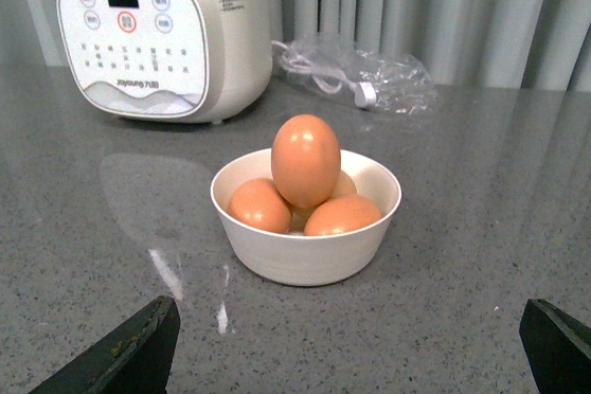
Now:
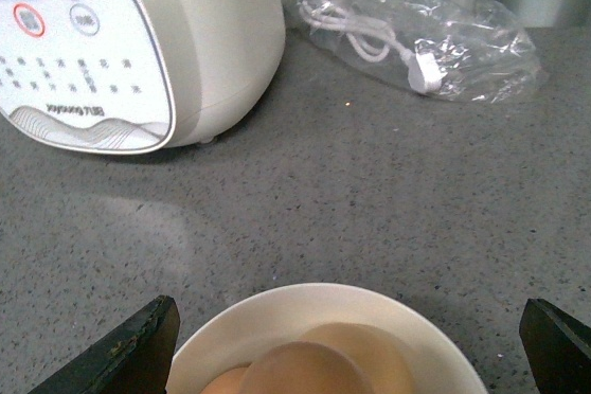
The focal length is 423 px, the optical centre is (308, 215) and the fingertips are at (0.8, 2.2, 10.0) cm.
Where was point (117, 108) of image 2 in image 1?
[168, 83]
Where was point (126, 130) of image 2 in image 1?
[170, 99]
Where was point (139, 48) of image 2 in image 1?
[194, 42]
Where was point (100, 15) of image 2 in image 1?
[174, 20]
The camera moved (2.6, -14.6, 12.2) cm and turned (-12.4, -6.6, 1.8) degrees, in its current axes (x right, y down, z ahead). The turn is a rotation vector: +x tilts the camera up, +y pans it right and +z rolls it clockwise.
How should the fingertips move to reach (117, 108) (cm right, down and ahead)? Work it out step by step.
In image 1: (168, 83)
Lens distortion: small
With the camera's turn undone = (168, 83) rotated by (12.4, 6.6, -1.8) degrees = (204, -16)
Parallax in y = -16 - 108 = -124 px
Pixels from centre = -16 - 215 = -231 px
Depth = (focal length * move down - pixels from centre * move ahead) / parallax = (423 * (-14.6) - (-231) * 12.2) / (-124) = (-6175.8 - (-2818.2)) / (-124) = -3357.6 / (-124) = 27.1 cm
Right of the camera = (x - centre x) * depth / focal length = (117 - 308) * 27.1 / 423 = -12.2 cm
Down from the camera = (y - centre y) * depth / focal length = (108 - 215) * 27.1 / 423 = -6.9 cm
From the fingertips = (right, down, depth) - fingertips = (-12.2, -6.9, 27.1) - (0.8, 2.2, 10.0) = (-13.0, -9.1, 17.1) cm
Would closing now pinch that exact spot? no
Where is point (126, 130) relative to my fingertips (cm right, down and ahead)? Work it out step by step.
In image 1: (170, 99)
Lens distortion: small
With the camera's turn undone = (170, 99) rotated by (12.4, 6.6, -1.8) degrees = (208, 2)
Parallax in y = 2 - 130 = -128 px
Pixels from centre = 2 - 215 = -213 px
Depth = (focal length * move down - pixels from centre * move ahead) / parallax = (423 * (-14.6) - (-213) * 12.2) / (-128) = (-6175.8 - (-2598.6)) / (-128) = -3577.2 / (-128) = 27.9 cm
Right of the camera = (x - centre x) * depth / focal length = (126 - 308) * 27.9 / 423 = -12.0 cm
Down from the camera = (y - centre y) * depth / focal length = (130 - 215) * 27.9 / 423 = -5.6 cm
From the fingertips = (right, down, depth) - fingertips = (-12.0, -5.6, 27.9) - (0.8, 2.2, 10.0) = (-12.8, -7.8, 17.9) cm
Would closing now pinch that exact spot? no
